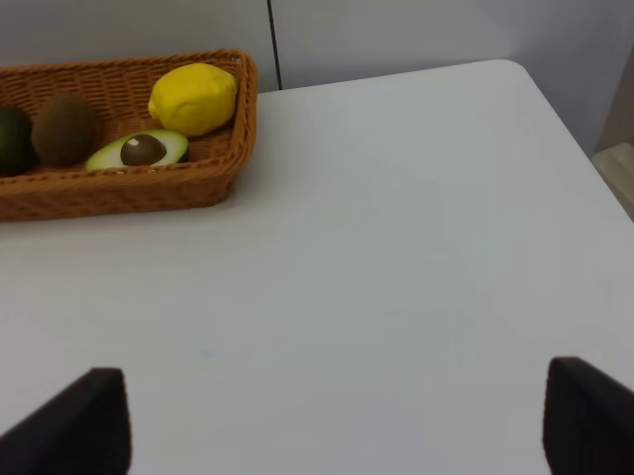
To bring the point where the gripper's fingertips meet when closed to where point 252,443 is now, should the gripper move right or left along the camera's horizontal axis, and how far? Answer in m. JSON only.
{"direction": "left", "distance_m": 0.046}

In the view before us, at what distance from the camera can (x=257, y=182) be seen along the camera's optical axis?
22.54 inches

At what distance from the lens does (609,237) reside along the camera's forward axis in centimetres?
49.8

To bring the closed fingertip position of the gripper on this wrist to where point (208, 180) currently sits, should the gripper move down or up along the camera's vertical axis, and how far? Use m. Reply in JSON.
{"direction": "up", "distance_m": 0.079}

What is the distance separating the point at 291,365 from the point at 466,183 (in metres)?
0.239

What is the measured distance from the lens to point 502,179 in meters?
0.552

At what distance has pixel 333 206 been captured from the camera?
1.781ft

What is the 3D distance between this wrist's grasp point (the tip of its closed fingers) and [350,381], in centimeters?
31.1

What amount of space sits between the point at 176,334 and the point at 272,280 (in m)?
0.086

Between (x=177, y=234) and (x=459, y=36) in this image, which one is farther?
(x=459, y=36)

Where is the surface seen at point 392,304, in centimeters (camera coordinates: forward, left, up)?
(46.5, -5.7, -5.1)

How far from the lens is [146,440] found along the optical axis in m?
0.403

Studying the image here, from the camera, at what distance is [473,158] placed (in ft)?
1.883

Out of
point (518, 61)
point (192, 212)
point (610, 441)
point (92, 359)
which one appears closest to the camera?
point (610, 441)

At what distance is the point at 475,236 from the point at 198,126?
29.1cm

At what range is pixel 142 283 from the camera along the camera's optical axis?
0.498 m

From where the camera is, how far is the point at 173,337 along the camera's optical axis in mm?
457

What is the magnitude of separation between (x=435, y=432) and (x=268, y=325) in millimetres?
144

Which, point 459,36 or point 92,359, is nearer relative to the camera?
point 92,359

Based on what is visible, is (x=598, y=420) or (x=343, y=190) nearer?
(x=598, y=420)

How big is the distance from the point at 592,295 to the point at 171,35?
480 millimetres

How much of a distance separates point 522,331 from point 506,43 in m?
0.372

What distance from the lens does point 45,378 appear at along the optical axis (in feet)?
1.444

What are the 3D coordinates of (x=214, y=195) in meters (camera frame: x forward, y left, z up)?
(0.540, 0.094, 0.039)

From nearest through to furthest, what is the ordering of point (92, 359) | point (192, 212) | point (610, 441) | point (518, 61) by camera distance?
point (610, 441) < point (92, 359) < point (192, 212) < point (518, 61)

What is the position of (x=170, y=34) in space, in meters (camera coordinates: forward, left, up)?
(0.641, 0.156, 0.216)

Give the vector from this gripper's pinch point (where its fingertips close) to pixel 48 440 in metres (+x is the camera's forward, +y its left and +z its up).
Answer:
(-0.024, 0.045, -0.002)
